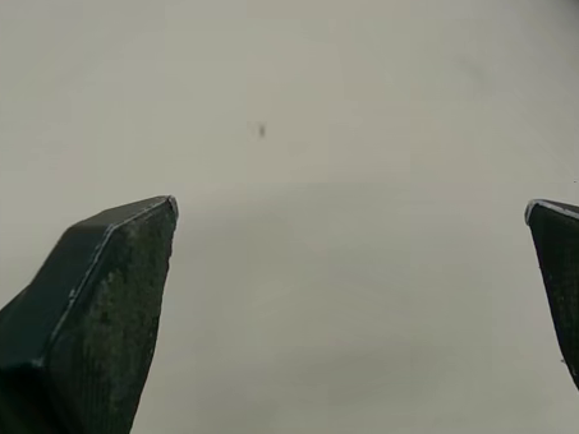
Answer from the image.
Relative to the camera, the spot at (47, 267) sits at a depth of 0.067 m.
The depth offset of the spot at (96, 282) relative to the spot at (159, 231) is -0.026 m.
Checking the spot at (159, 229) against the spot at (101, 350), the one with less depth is the spot at (101, 350).
